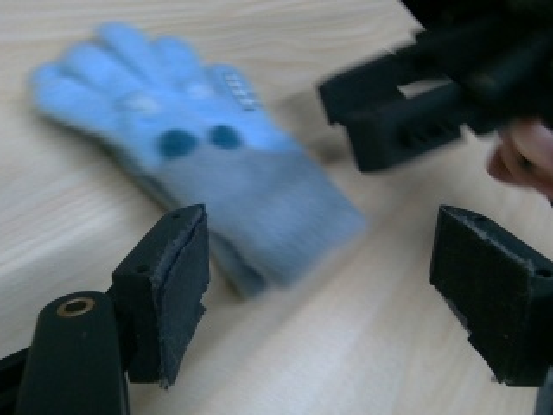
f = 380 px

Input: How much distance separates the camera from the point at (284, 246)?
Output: Estimated at 14.6 centimetres.
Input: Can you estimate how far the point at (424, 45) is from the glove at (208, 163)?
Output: Roughly 11.9 centimetres in a straight line.
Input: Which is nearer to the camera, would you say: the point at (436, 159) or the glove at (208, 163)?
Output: Should be the glove at (208, 163).
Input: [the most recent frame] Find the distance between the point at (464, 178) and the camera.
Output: It's about 28.4 centimetres away.
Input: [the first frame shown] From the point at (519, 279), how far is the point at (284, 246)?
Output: I'd say 8.9 centimetres.
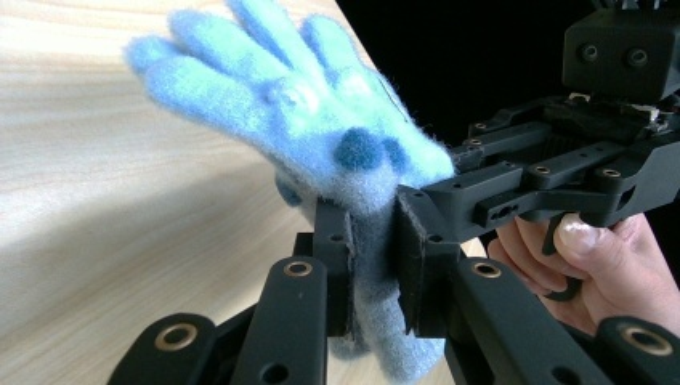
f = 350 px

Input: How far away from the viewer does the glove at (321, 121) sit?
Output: About 9.6 centimetres.
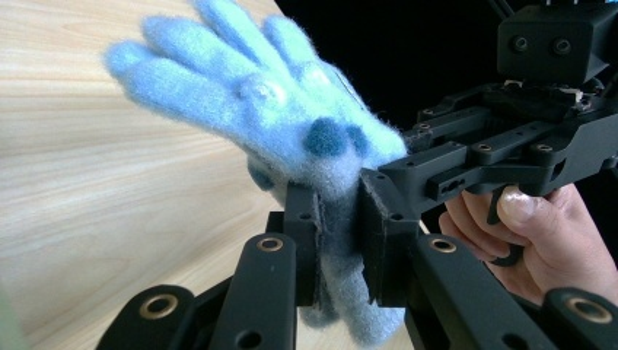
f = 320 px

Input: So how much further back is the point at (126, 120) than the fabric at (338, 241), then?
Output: The point at (126, 120) is 14.5 centimetres farther back.
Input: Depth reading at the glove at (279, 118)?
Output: 9.1 centimetres or so.
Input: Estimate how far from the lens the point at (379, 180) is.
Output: 9.5 centimetres from the camera.
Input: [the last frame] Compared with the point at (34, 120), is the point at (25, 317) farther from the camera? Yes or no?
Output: no
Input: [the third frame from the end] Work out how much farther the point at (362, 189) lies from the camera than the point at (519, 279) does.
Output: The point at (362, 189) is 15.0 centimetres farther back.
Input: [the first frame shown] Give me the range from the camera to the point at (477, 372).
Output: 19.2 centimetres or so.
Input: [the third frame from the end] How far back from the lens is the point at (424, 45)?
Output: It's about 17.8 centimetres away.
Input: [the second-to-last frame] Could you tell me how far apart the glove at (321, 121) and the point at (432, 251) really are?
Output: Just about 4.6 centimetres.
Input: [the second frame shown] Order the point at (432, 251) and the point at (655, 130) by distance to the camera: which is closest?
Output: It's the point at (432, 251).
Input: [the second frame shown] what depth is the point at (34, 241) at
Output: Approximately 12.7 centimetres.
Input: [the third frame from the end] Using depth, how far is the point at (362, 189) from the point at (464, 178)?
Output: 11.6 centimetres or so.
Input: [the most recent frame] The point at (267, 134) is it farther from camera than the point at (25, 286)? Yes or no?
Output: no
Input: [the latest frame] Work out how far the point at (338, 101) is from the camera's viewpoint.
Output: That's 11.1 centimetres.
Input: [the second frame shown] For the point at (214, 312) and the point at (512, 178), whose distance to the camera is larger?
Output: Probably the point at (214, 312).
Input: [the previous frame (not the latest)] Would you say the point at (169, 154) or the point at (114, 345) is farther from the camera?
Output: The point at (169, 154) is more distant.
